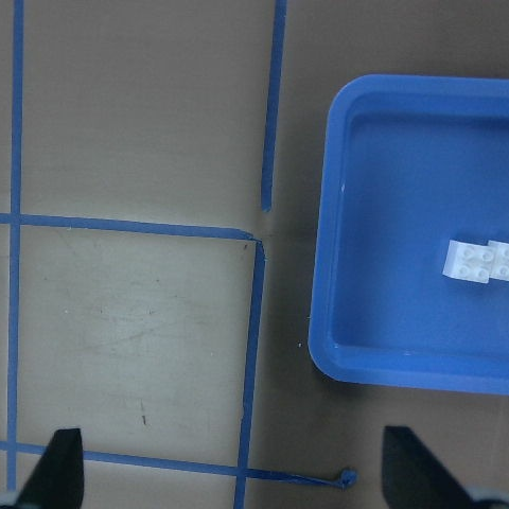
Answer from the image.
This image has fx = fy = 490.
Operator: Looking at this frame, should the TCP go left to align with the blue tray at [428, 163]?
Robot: No.
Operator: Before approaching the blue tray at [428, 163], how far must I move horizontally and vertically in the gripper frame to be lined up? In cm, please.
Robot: right: 19.3; up: 10.8
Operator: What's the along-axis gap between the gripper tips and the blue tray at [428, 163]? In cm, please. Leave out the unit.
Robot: 29.5
